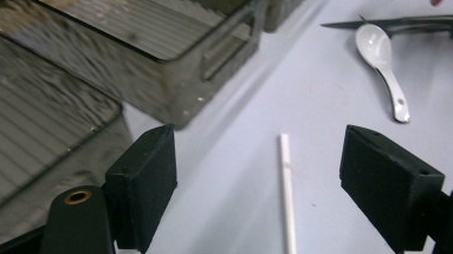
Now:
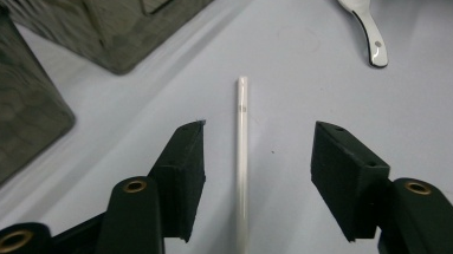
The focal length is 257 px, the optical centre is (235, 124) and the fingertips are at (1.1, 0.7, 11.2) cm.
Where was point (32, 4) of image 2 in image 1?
[111, 73]
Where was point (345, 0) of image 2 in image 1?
[369, 57]
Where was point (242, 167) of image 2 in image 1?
[290, 219]
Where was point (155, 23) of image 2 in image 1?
[209, 86]
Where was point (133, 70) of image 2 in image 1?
[187, 125]
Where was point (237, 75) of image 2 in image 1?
[278, 131]
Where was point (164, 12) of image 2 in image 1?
[217, 77]
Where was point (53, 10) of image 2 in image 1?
[130, 80]
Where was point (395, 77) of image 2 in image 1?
[417, 132]
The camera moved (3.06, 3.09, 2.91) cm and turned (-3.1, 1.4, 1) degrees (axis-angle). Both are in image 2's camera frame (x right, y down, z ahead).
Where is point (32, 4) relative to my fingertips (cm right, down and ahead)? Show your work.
Match in image 1: (111, 73)
Lens distortion: small
With the camera's turn undone = (111, 73) rotated by (3.1, -1.4, -1) degrees = (101, 60)
Parallax in x = 101 - 32 = 69 px
Pixels from centre = 101 - 235 = -134 px
Depth = (focal length * move right - pixels from centre * move ahead) / parallax = (257 * 3.06 - (-134) * 2.91) / 69 = (786.42 - (-389.94)) / 69 = 1176.36 / 69 = 17.0 cm
Right of the camera ≈ -13.6 cm
Down from the camera ≈ -8.1 cm
Offset = (right, down, depth) - fingertips = (-13.6, -8.1, 17.0) - (1.1, 0.7, 11.2) = (-14.7, -8.8, 5.8) cm
Is that point where the fingertips would close? no
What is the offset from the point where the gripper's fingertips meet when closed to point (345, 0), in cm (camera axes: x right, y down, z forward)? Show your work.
Match in image 1: (369, 57)
Lens distortion: small
With the camera's turn undone = (369, 57) rotated by (3.1, -1.4, -1) degrees = (362, 41)
Parallax in y = 41 - 0 = 41 px
Pixels from centre = 41 - 124 = -83 px
Depth = (focal length * move down - pixels from centre * move ahead) / parallax = (257 * 3.09 - (-83) * 2.91) / 41 = (794.13 - (-241.53)) / 41 = 1035.66 / 41 = 25.3 cm
Right of the camera ≈ 11.0 cm
Down from the camera ≈ -12.4 cm
Offset = (right, down, depth) - fingertips = (11.0, -12.4, 25.3) - (1.1, 0.7, 11.2) = (9.9, -13.1, 14.1) cm
Is that point where the fingertips would close? no
